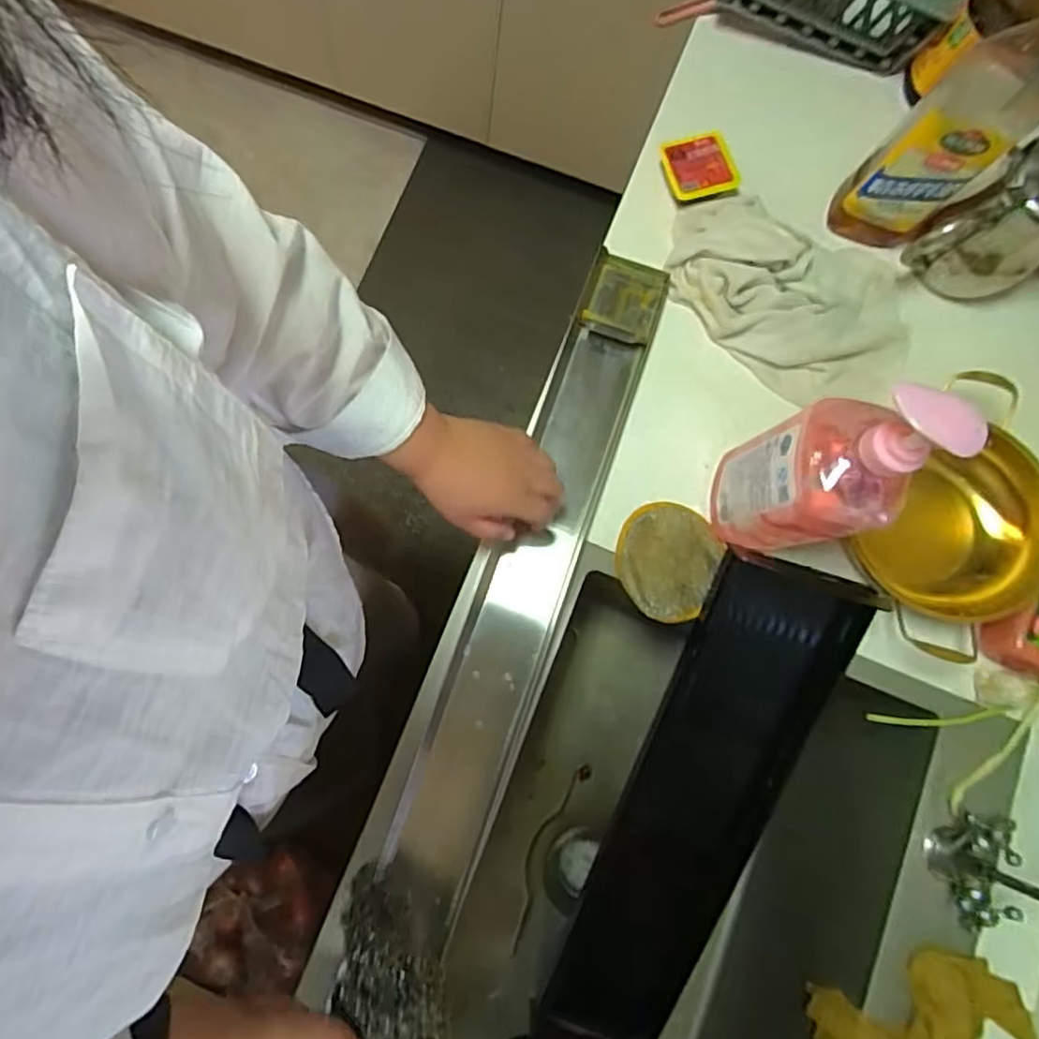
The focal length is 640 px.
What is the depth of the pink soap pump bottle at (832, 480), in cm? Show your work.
Edges: (708, 513), (986, 420)
Physical span: about 22.5 cm
Span in the image = sqrt((986 - 708)^2 + (513 - 420)^2) = 293 px
Depth = focal length * physical span / span in the image = 640 * 22.5 / 293 = 49.1 cm
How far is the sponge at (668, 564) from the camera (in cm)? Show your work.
Edges: (668, 502), (668, 626)
Physical span: about 11.9 cm
Span in the image = 626 - 502 = 124 px
Depth = focal length * physical span / span in the image = 640 * 11.9 / 124 = 61.4 cm
